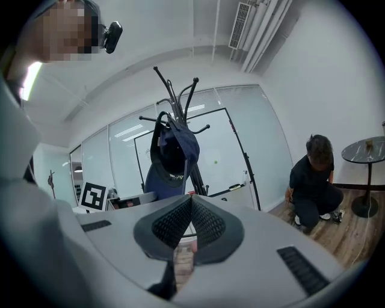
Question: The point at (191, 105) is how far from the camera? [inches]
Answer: About 54.8 inches.

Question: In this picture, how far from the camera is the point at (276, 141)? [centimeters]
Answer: About 126.6 centimeters.

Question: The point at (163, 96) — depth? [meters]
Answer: About 1.430 meters.

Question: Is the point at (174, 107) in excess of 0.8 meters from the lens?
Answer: No.

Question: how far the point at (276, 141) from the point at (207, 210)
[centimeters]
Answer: About 190.4 centimeters.

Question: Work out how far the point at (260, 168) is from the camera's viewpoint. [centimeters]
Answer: About 122.7 centimeters.

